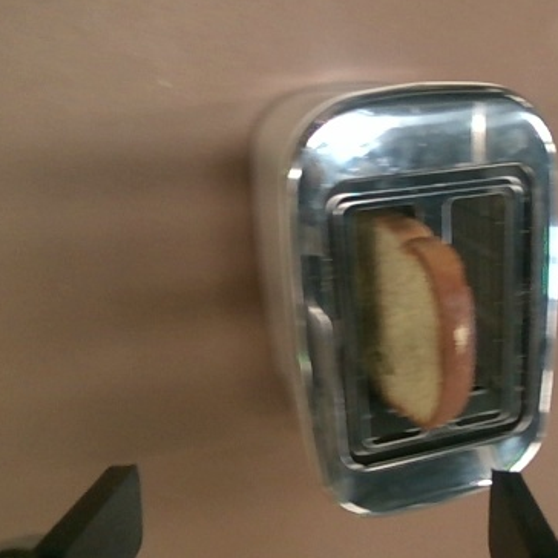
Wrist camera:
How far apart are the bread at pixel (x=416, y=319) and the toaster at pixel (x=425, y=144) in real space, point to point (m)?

0.09m

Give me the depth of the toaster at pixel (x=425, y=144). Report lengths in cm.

30cm

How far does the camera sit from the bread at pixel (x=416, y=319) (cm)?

29cm

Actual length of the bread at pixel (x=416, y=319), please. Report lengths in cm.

11cm

